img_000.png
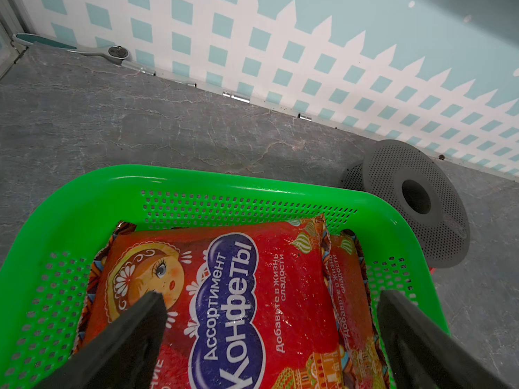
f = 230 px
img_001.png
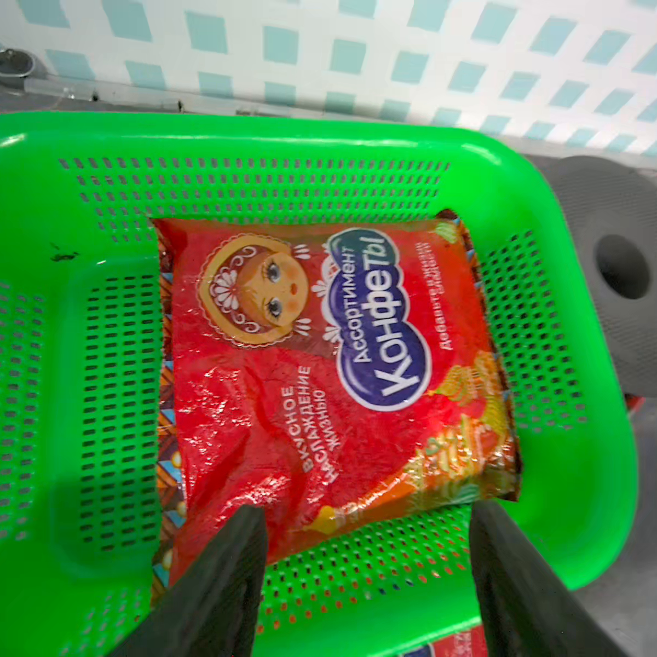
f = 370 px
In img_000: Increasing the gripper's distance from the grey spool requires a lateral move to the left.
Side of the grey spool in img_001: right.
